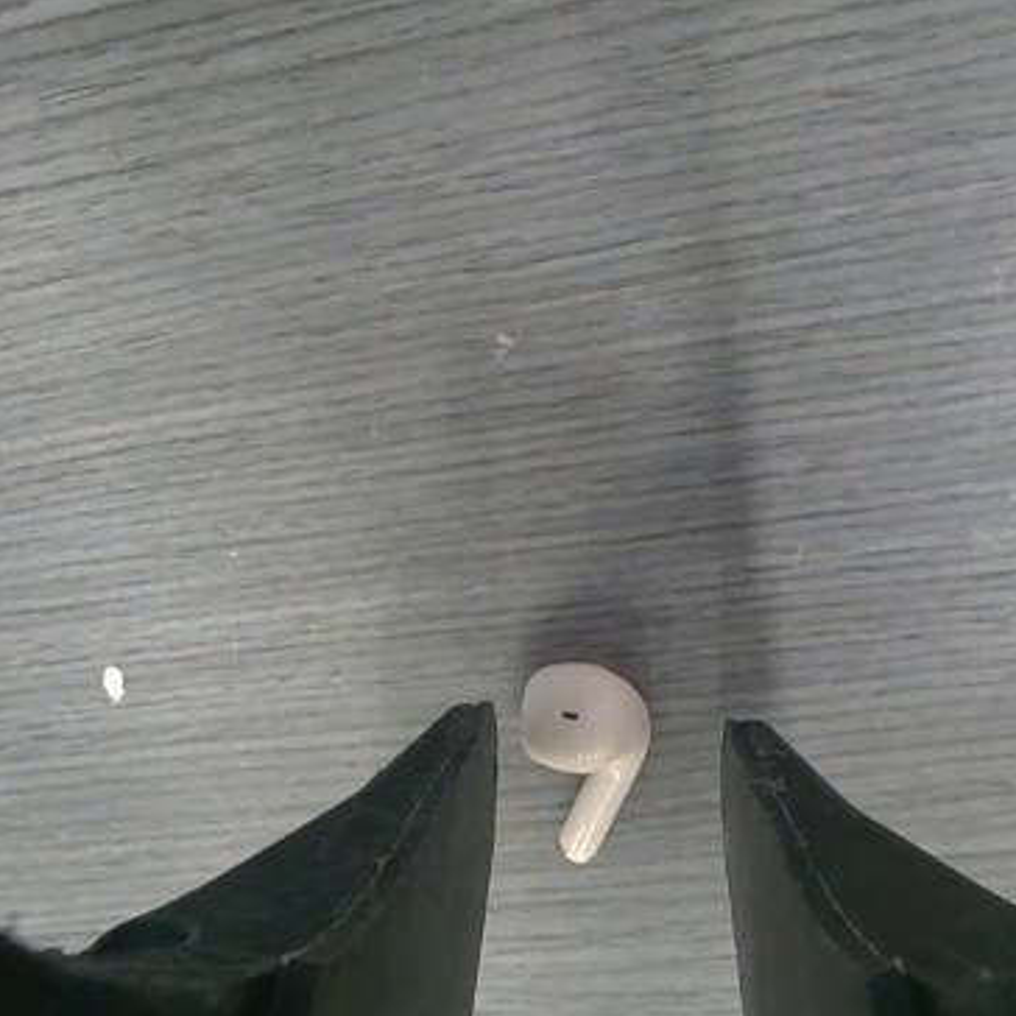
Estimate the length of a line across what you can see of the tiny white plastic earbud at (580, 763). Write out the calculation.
Physical size ≈ 1.4 cm
Edges: (540, 763), (643, 763)
Size in pixels = 643 - 540 = 103 px
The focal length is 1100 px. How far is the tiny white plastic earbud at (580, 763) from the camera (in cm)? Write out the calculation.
Depth = focal length × physical size / size in pixels = 1100 × 1.4 / 103 = 15.0 cm
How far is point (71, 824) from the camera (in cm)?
17.6
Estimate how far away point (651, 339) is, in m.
0.141
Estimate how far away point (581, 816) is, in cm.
15.8
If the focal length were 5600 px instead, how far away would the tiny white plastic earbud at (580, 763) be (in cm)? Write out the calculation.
Depth = focal length × physical size / size in pixels = 5600 × 1.4 / 103 = 76.1 cm
